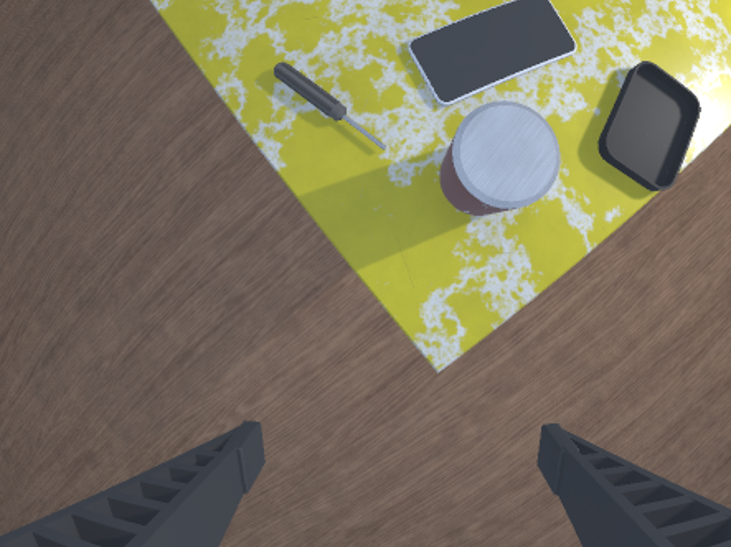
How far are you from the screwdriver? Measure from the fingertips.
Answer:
approximately 304 millimetres
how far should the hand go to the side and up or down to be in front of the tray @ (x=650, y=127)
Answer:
right 235 millimetres / up 173 millimetres
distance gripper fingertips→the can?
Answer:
approximately 174 millimetres
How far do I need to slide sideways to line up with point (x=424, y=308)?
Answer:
right 20 millimetres
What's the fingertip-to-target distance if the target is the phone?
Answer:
approximately 340 millimetres
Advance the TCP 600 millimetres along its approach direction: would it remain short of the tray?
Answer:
no
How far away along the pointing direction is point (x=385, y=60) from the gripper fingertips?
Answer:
approximately 245 millimetres
